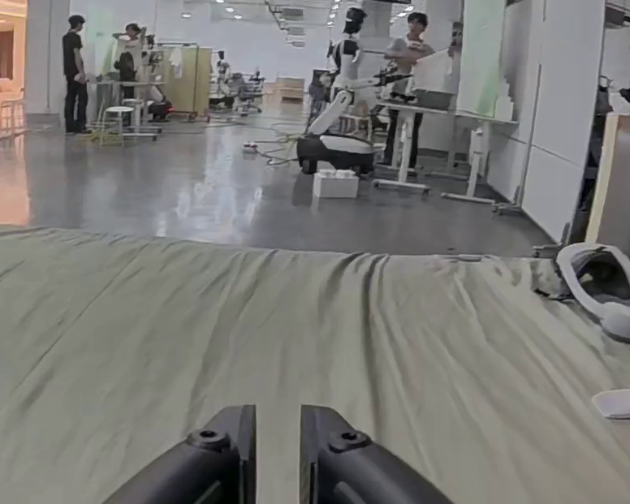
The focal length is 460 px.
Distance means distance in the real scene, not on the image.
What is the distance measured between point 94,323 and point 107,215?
8.013 ft

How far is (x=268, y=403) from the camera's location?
528mm

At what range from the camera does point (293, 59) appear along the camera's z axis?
6.612 metres

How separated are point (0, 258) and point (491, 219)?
3.277m

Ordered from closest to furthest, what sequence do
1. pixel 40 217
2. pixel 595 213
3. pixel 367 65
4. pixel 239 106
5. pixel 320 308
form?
pixel 320 308 → pixel 595 213 → pixel 40 217 → pixel 367 65 → pixel 239 106

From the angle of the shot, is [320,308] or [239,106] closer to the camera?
[320,308]

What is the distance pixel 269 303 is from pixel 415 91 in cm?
370.7

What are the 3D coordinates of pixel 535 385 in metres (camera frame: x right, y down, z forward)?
(0.312, 0.189, 0.594)

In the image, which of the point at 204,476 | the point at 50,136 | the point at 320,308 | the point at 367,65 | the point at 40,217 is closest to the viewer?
the point at 204,476

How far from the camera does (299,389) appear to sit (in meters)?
0.559

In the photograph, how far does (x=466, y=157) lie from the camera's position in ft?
16.790

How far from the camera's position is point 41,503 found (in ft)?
1.091

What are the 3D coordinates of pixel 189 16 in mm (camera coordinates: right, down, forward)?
(-1941, -3711, 6479)

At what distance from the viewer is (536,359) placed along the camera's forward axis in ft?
2.149

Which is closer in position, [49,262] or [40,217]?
[49,262]

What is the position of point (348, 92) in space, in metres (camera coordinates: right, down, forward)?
(0.319, -1.440, 4.013)

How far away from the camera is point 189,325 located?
2.207 ft

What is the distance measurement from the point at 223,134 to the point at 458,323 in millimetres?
5671

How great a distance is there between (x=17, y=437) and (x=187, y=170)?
393.5 cm

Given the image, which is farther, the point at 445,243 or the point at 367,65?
the point at 367,65

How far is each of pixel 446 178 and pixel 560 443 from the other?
4361mm

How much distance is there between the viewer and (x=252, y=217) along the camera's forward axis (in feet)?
9.865

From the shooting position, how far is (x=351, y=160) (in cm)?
400.9
